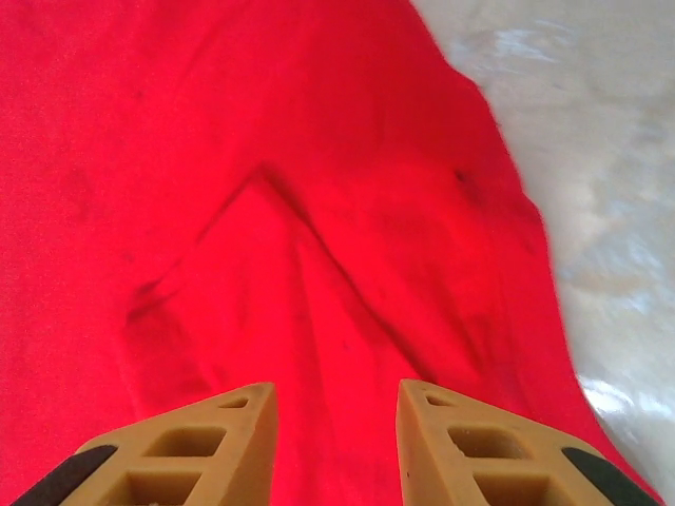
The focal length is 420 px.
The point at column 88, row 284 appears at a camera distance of 20.0 centimeters.
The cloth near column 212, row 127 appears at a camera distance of 16.7 centimeters.
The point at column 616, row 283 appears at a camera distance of 14.0 centimeters.
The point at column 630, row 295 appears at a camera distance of 14.0 centimeters.
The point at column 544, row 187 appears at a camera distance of 14.0 centimeters.
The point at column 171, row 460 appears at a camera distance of 6.1 centimeters.
